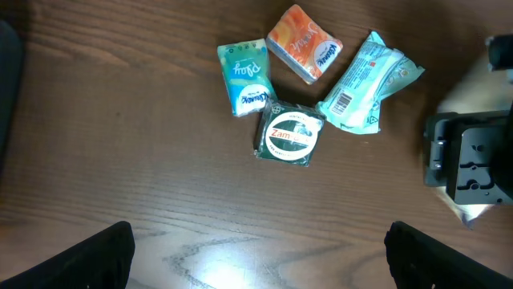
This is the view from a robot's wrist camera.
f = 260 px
From the orange pack located at x=300, y=42, how far is the teal packet located at x=244, y=55?
Answer:
Approx. 6.3 cm
Teleop here, how wide is the teal packet located at x=244, y=55 so I can set the jaws?
Answer:
Approx. 4.9 cm
Judging by the image, how wide do you think the orange pack located at x=300, y=42 is?
Answer:
Approx. 5.1 cm
The teal packet located at x=244, y=55 length?
Answer:
Approx. 7.4 cm
Roughly how long would you say the orange pack located at x=300, y=42 is?
Answer:
Approx. 7.4 cm
